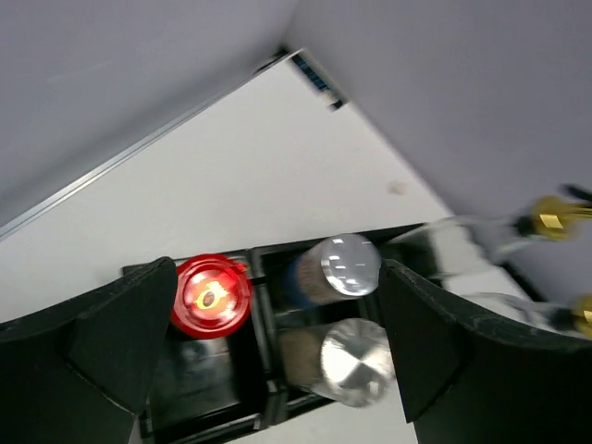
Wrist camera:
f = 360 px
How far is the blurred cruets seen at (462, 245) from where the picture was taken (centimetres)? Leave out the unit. 31.9
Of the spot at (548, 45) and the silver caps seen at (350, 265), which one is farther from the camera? spot at (548, 45)
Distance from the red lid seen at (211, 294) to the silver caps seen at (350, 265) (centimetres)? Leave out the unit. 12.1
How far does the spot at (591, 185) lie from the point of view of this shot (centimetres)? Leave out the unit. 46.9
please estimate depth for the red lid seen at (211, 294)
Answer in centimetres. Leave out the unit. 27.8
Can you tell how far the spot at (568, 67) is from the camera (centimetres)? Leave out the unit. 40.0
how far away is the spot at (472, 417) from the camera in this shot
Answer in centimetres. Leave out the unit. 7.2
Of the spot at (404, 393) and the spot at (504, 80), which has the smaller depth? spot at (404, 393)
